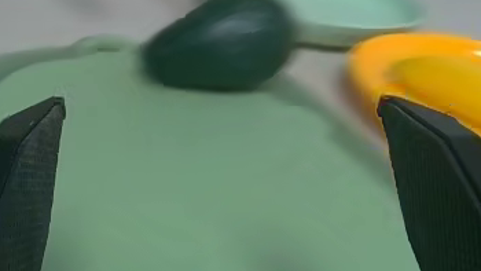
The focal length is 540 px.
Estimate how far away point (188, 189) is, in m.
0.225
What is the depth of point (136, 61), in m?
0.326
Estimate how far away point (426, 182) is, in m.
0.104
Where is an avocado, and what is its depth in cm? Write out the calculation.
Position in the image: (232, 43)
Edges: (167, 85), (285, 9)
Span in pixels = sqrt((285 - 167)^2 + (85 - 9)^2) = 140 px
True span: about 7.9 cm
Depth = focal length * true span / span in pixels = 540 * 7.9 / 140 = 30.5 cm
